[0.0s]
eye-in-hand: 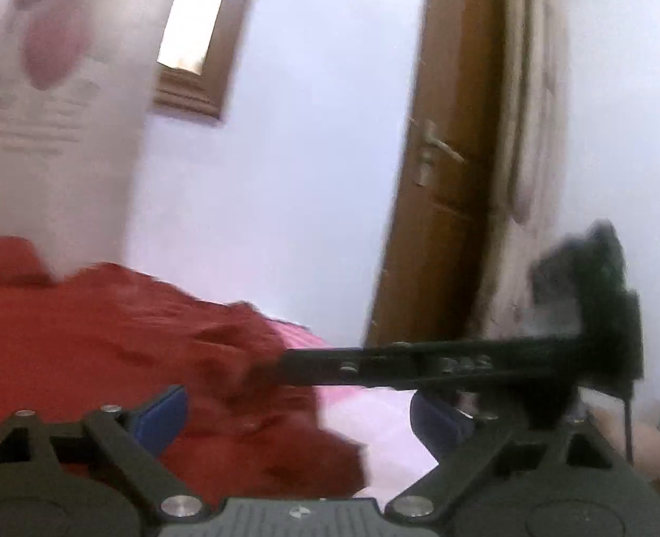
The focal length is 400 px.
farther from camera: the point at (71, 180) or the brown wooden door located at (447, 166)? brown wooden door located at (447, 166)
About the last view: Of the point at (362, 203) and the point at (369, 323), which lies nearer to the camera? point at (362, 203)
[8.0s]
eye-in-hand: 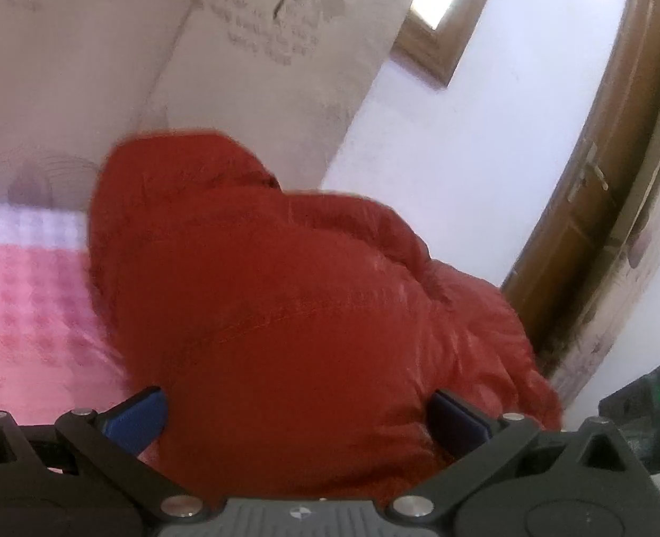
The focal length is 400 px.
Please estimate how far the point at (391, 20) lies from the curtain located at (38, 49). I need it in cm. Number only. 39.7
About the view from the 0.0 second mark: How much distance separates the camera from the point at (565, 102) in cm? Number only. 104.8
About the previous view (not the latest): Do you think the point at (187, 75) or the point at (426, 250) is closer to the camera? point at (187, 75)
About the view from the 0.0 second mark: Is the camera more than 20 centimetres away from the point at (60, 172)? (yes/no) yes
